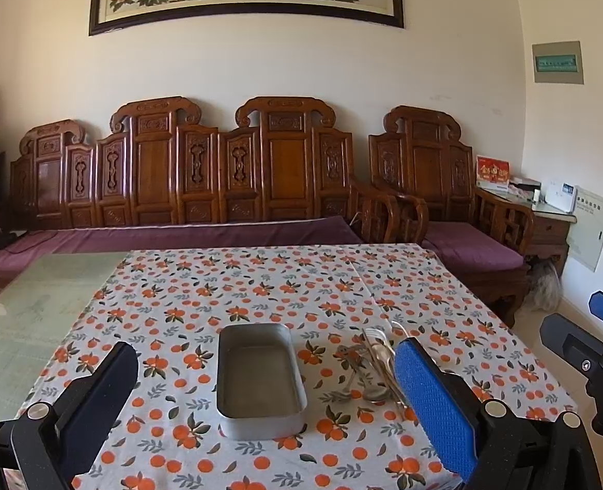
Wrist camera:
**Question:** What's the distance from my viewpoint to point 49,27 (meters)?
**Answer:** About 1.13m.

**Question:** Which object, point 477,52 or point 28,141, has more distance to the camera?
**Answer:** Point 477,52.

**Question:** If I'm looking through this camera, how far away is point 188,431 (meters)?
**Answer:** About 0.37m.

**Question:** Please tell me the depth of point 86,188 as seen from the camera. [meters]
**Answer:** About 1.46m.

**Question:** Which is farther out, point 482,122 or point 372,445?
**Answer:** Point 482,122.

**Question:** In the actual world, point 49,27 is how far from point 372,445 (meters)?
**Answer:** About 2.42m.

